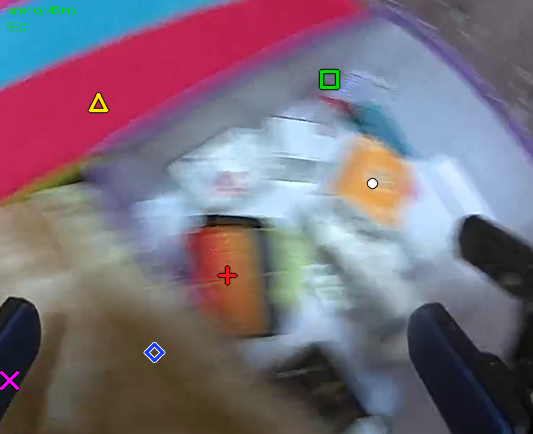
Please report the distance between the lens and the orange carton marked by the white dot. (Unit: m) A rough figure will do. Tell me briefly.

That's 0.32 m.

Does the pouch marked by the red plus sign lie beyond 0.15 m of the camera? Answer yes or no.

Yes.

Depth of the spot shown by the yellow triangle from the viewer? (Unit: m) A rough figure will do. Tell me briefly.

It's about 0.23 m away.

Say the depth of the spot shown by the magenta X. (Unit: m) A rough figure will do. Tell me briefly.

Its depth is about 0.09 m.

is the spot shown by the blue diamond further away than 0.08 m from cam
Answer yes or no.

Yes.

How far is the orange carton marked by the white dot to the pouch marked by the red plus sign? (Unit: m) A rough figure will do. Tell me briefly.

Approximately 0.13 m.

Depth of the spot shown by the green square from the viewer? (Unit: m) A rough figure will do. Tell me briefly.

0.40 m.

